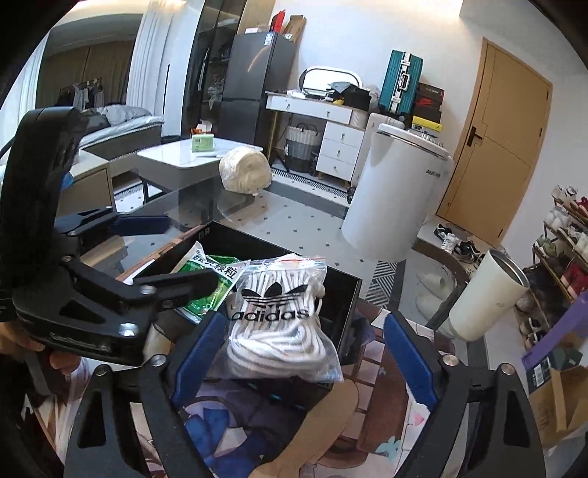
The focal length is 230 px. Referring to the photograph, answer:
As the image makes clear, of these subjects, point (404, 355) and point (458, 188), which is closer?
point (404, 355)

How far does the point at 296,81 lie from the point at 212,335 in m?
2.66

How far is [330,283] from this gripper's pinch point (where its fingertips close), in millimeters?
98

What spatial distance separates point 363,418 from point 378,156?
1.141ft

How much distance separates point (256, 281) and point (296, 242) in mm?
220

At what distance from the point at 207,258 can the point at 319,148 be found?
199.8 cm

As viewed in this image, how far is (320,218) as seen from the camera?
0.47m

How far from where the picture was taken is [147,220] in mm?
161

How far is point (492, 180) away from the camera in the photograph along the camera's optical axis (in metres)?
1.60

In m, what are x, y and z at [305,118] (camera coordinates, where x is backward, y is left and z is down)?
(-1.961, -0.010, -1.360)

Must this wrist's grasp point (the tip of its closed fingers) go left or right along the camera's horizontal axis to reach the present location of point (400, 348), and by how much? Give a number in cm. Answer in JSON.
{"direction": "right", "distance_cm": 4.2}

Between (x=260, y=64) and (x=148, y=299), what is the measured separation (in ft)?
7.74

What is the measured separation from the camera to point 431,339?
25.6 cm

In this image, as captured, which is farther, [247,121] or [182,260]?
[247,121]

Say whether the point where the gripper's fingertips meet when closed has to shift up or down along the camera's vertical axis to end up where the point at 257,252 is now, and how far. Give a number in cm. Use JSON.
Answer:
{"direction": "up", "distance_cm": 3.9}

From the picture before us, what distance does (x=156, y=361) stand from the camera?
6.3cm

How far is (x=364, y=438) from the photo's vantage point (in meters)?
0.15

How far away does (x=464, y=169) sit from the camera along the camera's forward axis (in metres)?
1.71

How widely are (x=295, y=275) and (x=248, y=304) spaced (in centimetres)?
4.5

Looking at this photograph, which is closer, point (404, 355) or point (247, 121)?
point (404, 355)

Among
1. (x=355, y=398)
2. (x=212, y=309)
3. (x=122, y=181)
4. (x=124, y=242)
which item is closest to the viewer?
(x=212, y=309)

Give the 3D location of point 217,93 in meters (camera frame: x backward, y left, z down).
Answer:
(-1.941, 0.993, -1.835)

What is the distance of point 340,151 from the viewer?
5.845 ft

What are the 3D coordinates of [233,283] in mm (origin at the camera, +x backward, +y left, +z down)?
(-178, 58, 23)

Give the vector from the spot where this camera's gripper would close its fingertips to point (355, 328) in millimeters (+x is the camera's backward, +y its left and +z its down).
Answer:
(-57, -43, 27)

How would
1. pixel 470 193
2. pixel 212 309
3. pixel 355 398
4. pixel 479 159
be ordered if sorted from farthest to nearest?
pixel 470 193
pixel 479 159
pixel 355 398
pixel 212 309

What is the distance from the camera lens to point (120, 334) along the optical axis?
0.06 metres
